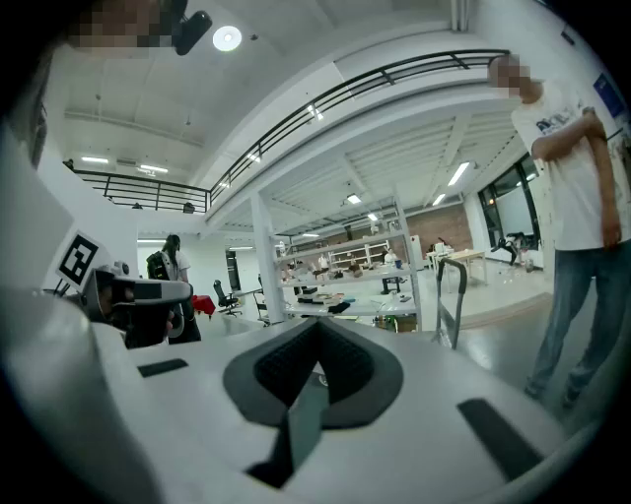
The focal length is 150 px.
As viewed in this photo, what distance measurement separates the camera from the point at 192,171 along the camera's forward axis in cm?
475.5

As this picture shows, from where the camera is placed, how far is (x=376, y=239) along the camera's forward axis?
152.4cm

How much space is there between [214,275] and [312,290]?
13.954 ft

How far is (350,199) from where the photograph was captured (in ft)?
10.423

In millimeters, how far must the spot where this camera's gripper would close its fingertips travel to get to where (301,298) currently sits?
2526

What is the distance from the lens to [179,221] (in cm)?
309.0

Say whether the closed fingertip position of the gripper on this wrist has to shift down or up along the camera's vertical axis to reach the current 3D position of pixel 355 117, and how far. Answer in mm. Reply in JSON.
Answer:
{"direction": "up", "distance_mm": 1620}

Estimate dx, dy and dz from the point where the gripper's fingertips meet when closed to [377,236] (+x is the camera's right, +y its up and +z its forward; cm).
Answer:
(63.1, 16.0, 141.2)

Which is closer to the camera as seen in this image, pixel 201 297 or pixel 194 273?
pixel 201 297

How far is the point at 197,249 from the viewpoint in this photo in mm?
4319

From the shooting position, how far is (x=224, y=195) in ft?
9.453

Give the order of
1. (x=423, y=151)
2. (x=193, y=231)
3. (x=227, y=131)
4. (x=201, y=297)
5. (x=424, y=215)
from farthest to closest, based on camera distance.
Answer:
(x=424, y=215)
(x=193, y=231)
(x=227, y=131)
(x=423, y=151)
(x=201, y=297)

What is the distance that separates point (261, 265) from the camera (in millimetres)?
2318

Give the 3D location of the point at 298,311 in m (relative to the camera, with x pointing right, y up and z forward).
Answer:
(-0.296, -0.957, 2.082)

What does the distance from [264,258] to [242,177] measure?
5.246 feet

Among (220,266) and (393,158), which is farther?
(220,266)

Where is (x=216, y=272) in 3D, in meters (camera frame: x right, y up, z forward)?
(-3.685, -0.921, 4.740)

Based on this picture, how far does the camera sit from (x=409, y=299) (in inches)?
62.66

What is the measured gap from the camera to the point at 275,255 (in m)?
2.404

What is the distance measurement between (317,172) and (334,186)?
73.6 cm

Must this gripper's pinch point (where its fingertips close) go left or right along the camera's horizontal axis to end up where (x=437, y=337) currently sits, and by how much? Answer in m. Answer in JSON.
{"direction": "right", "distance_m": 0.992}

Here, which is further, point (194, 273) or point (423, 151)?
point (194, 273)

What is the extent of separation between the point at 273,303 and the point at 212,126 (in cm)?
473.9

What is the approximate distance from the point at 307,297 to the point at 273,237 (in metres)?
1.153

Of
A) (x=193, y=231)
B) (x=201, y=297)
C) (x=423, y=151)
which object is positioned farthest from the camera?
(x=193, y=231)

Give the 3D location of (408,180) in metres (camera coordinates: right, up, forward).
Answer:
(2.268, 1.666, 3.230)

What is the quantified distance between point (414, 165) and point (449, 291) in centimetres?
284.4
